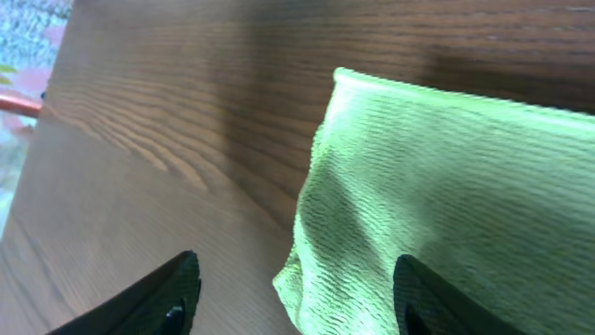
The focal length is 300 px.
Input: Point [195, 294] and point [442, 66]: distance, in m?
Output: My estimate is 0.15 m.
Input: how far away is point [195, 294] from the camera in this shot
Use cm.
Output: Point [195, 294] sits about 9 cm away.
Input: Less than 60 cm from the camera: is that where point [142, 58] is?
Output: yes
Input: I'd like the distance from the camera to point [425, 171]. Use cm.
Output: Point [425, 171] sits about 10 cm away.
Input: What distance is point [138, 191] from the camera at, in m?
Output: Approximately 0.30 m.
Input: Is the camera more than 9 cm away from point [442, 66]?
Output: yes
